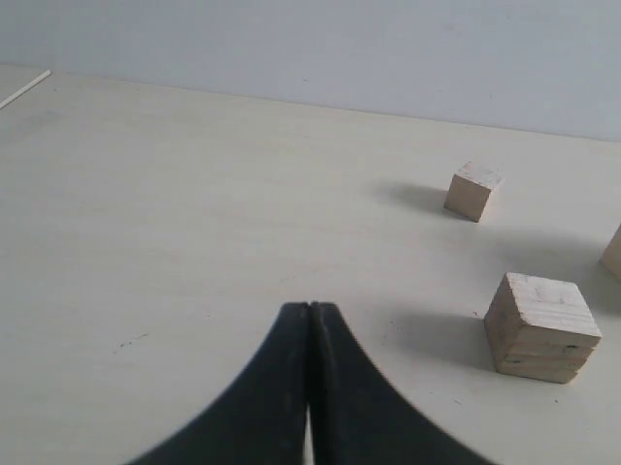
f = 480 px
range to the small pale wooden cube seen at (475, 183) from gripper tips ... 0.38 m
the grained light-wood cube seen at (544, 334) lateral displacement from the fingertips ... 0.15 m right
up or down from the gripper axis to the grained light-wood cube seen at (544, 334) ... down
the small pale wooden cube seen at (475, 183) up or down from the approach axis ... down
